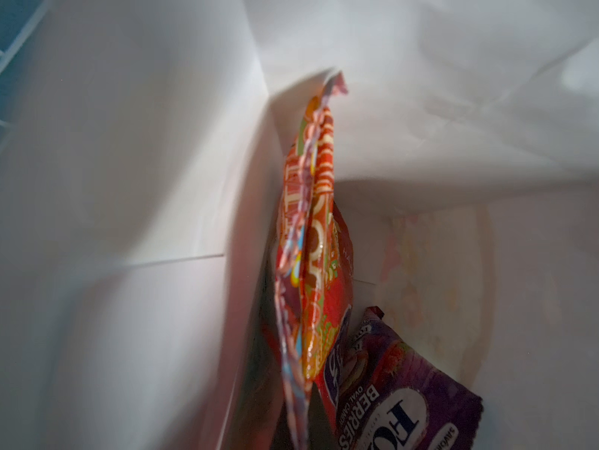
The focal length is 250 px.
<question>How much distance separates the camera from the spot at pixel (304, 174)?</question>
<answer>Approximately 7.5 cm</answer>
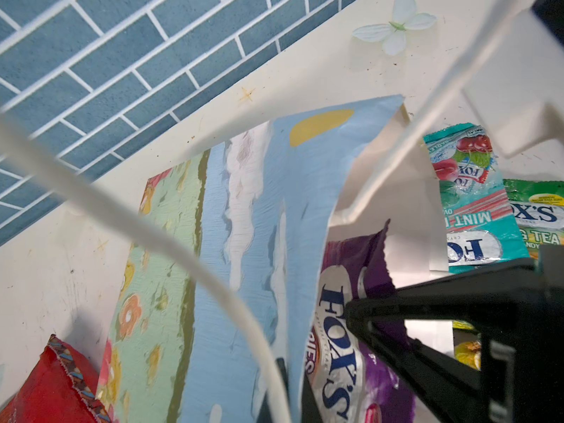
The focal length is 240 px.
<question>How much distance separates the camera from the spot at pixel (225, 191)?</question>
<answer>Approximately 17.0 cm</answer>
